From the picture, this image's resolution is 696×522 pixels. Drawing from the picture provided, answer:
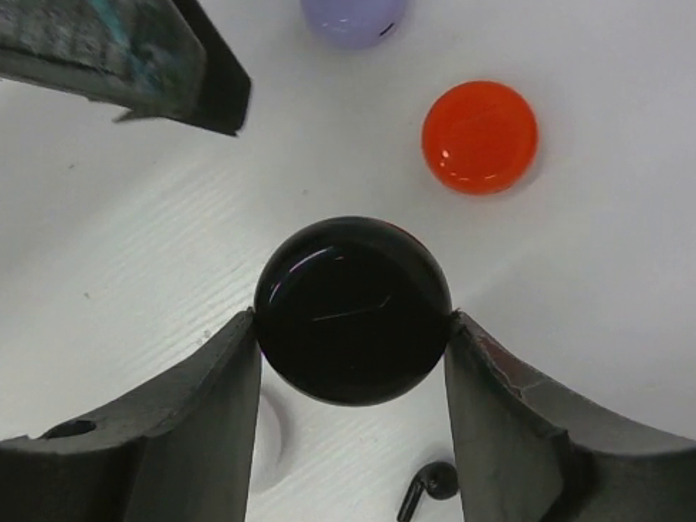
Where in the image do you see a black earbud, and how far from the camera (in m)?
[427, 489], 0.227 m

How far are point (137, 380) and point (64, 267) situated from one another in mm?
70

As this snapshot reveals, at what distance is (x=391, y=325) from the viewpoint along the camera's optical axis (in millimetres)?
130

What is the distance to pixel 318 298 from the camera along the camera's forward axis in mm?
130

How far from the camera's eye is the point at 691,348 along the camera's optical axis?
0.220 meters

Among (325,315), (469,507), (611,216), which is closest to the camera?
(469,507)

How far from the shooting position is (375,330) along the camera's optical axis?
5.12 inches

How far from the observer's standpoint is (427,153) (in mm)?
237

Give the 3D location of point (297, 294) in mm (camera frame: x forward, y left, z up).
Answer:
(130, 12, -8)

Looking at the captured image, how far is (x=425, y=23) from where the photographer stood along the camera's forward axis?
0.261 m

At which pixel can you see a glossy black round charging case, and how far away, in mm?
(352, 290), 128 mm

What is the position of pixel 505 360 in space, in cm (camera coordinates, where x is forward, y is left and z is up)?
(10.8, -3.1, -1.9)

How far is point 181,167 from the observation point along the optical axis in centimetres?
27.6

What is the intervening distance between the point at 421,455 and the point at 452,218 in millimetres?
103

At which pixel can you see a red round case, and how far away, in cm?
(481, 137), 22.9 cm

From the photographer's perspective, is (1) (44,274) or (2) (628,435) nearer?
(2) (628,435)

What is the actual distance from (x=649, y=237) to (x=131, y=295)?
0.778ft

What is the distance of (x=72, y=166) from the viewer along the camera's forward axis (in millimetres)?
290

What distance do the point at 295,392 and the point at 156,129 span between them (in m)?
0.149

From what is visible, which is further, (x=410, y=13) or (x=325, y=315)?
(x=410, y=13)
